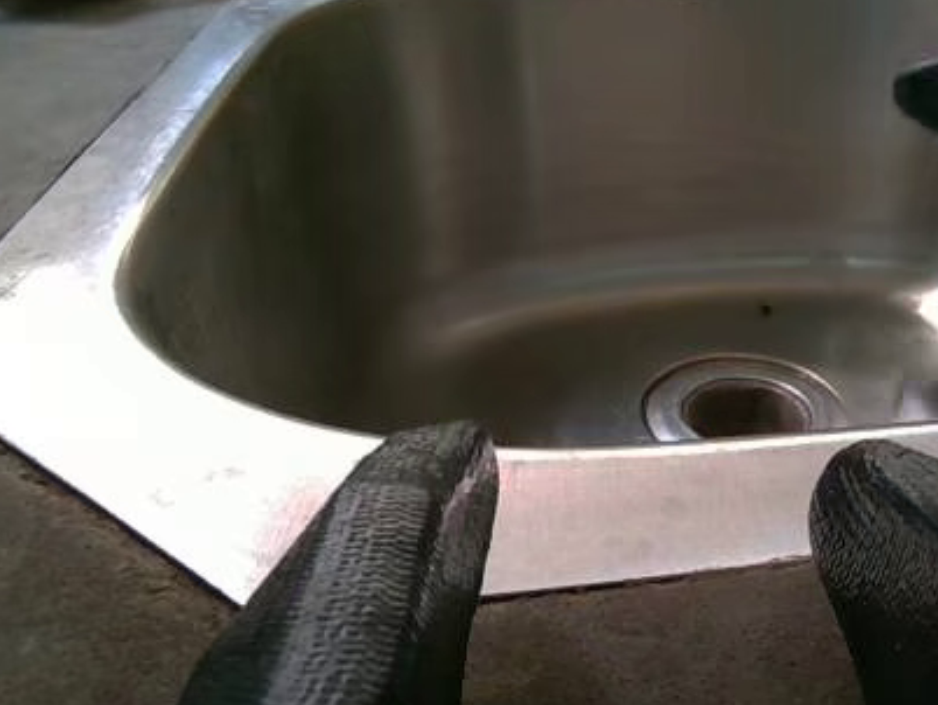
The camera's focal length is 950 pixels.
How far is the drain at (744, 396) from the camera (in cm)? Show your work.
Real size: about 10.6 cm
Opposite edges: (644, 403), (835, 390)
Apparent size = sqrt((835 - 644)^2 + (403 - 390)^2) = 191 px
Distance = focal length * real size / apparent size = 950 * 10.6 / 191 = 52.7 cm
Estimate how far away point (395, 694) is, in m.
0.064
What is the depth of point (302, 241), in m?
0.378
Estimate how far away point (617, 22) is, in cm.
52.1
